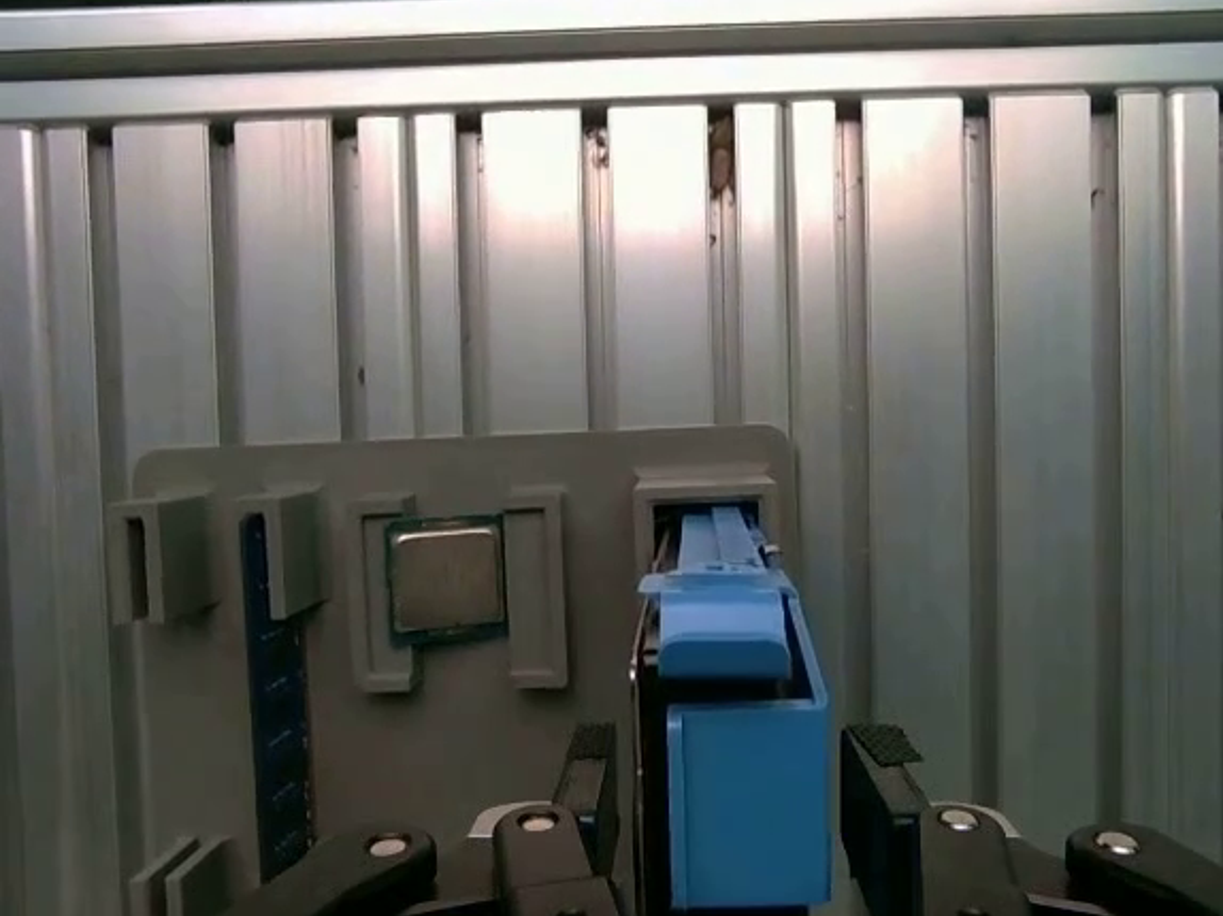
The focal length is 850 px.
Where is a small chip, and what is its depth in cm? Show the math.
Position in the image: (446, 580)
Edges: (442, 518), (448, 640)
Apparent size = √((448 - 442)² + (640 - 518)²) = 122 px
True size ≈ 3.7 cm
Depth = focal length × true size / apparent size = 850 × 3.7 / 122 = 25.8 cm
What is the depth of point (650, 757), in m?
0.115
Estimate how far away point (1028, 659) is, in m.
0.268
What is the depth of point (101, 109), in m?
0.269
